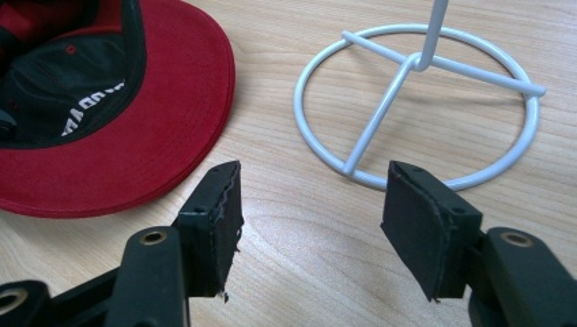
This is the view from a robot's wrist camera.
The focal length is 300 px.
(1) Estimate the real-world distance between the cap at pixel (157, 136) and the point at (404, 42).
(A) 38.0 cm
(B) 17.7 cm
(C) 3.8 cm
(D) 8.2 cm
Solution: B
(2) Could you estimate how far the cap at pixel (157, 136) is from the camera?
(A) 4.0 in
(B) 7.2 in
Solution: B
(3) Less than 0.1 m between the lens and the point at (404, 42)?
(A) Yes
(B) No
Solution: B
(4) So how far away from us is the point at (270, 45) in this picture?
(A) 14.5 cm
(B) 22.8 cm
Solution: B
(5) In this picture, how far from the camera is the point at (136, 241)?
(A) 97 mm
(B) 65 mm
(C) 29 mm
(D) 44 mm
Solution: B
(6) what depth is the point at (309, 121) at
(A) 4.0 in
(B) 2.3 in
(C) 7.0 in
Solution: C
